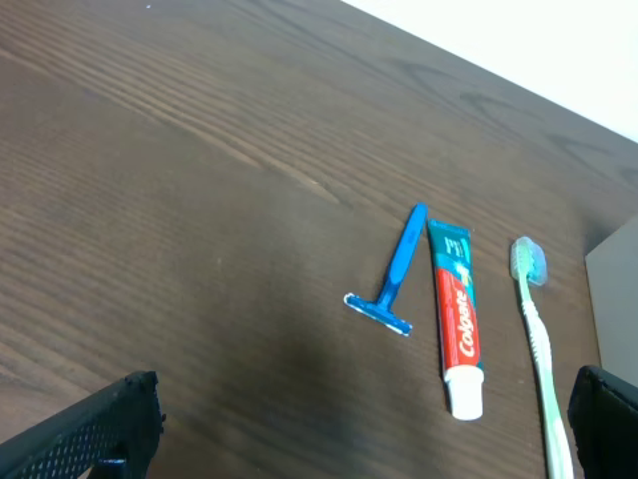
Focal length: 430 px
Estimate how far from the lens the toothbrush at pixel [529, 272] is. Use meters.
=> around 0.32 meters
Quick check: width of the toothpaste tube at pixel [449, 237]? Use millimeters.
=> around 21 millimeters
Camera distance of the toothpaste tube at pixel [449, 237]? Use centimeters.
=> around 32 centimeters
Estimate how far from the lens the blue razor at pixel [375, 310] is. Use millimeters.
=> around 261 millimeters
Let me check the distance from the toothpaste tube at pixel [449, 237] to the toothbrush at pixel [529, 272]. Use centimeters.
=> around 7 centimeters
